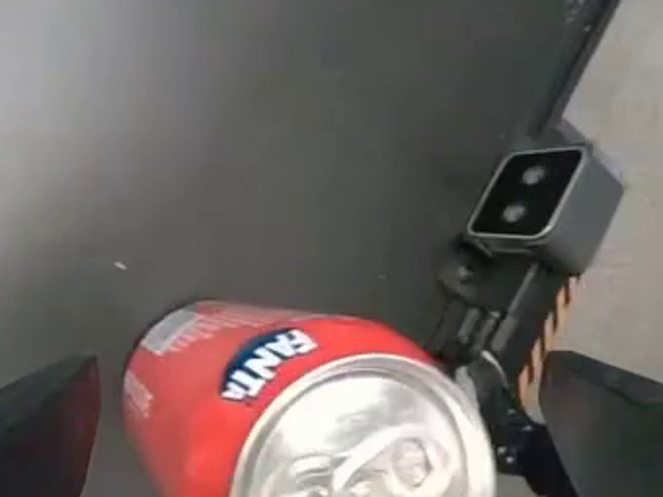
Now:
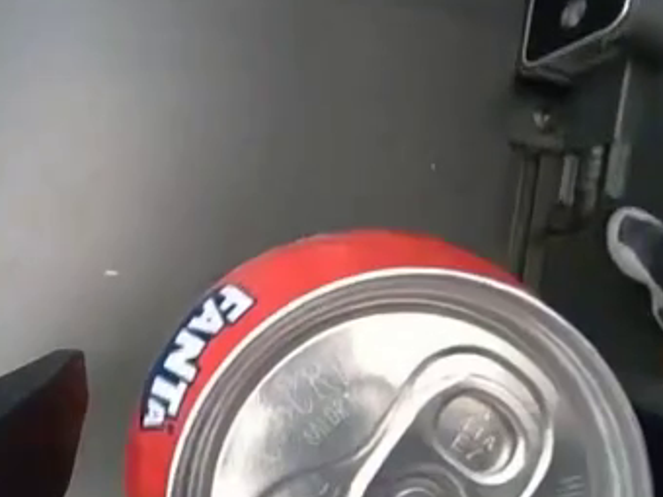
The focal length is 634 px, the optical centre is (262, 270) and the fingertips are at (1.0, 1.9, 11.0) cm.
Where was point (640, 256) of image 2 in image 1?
[478, 392]
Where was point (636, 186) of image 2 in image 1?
[510, 348]
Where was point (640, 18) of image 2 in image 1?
[553, 238]
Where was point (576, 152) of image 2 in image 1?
[480, 308]
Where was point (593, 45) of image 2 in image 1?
[517, 242]
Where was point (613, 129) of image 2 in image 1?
[510, 304]
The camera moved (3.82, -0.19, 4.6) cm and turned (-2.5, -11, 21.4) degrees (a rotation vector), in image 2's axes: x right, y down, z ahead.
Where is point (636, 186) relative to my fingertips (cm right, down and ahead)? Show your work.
Match in image 1: (510, 348)
Lens distortion: small
Without the rotation = (510, 348) rotated by (2.5, 11, -21.4) degrees = (668, 198)
Disparity in x = 668 − 636 = 32 px
Pixels from centre = 668 − 262 = 406 px
Depth = (focal length × move right − pixels from centre × move ahead) ÷ disparity = (634 × 3.82 − 406 × 4.6) ÷ 32 = (2421.88 − 1867.6) ÷ 32 = 554.28 ÷ 32 = 17.3 cm
Right of the camera ≈ 10.4 cm
Down from the camera ≈ -2.3 cm
From the fingertips = (right, down, depth) − fingertips = (10.4, -2.3, 17.3) − (1.0, 1.9, 11.0) = (9.4, -4.2, 6.3) cm
Between the fingers? no
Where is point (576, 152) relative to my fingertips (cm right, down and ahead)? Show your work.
Match in image 1: (480, 308)
Lens distortion: small
Without the rotation = (480, 308) rotated by (2.5, 11, -21.4) degrees = (619, 169)
Disparity in x = 619 − 576 = 43 px
Pixels from centre = 619 − 262 = 357 px
Depth = (focal length × move right − pixels from centre × move ahead) ÷ disparity = (634 × 3.82 − 357 × 4.6) ÷ 43 = (2421.88 − 1642.2) ÷ 43 = 779.68 ÷ 43 = 18.1 cm
Right of the camera = (x − centre x) × depth ÷ focal length = (576 − 262) × 18.1 ÷ 634 = 9.0 cm
Down from the camera = (y − centre y) × depth ÷ focal length = (152 − 270) × 18.1 ÷ 634 = -3.4 cm
From the fingertips = (right, down, depth) − fingertips = (9.0, -3.4, 18.1) − (1.0, 1.9, 11.0) = (8.0, -5.3, 7.1) cm
Between the fingers? no
